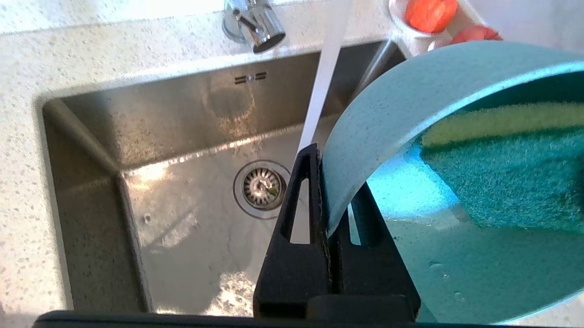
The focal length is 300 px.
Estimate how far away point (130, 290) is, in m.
0.397
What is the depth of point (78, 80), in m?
0.328
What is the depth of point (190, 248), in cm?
46.9
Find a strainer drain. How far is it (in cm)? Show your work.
Pixel: (262, 176)
Edges: (251, 215), (267, 160)
Span in the image = √((267 - 251)² + (215 - 160)²) = 57 px
True span ≈ 10.6 cm
Depth = focal length × true span / span in the image = 300 × 10.6 / 57 = 55.8 cm
